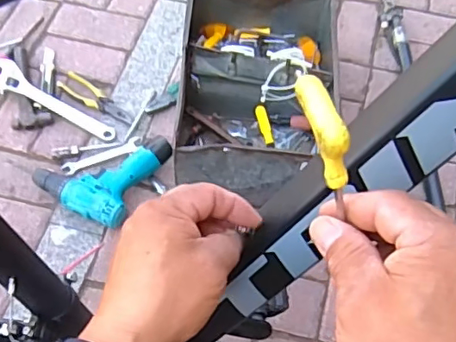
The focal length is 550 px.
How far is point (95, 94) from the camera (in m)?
1.09
